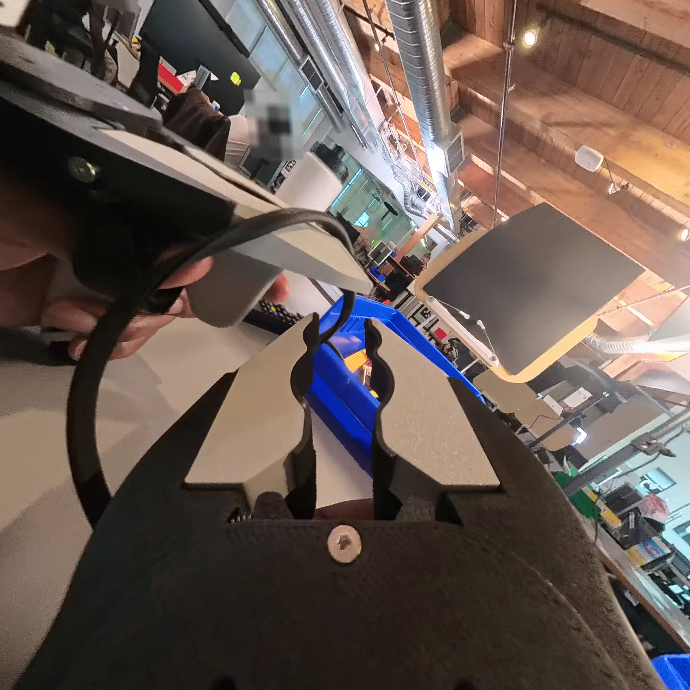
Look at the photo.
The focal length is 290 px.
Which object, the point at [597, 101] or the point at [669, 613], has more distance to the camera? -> point at [597, 101]
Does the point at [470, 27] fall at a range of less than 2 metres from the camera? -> no
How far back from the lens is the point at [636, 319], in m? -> 4.80
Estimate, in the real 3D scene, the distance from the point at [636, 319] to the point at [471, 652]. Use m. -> 6.80
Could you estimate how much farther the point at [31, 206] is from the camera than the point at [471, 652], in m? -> 0.05
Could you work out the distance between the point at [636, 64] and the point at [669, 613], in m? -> 3.80
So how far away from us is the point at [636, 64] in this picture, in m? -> 2.33
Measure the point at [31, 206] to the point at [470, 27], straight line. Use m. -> 4.96
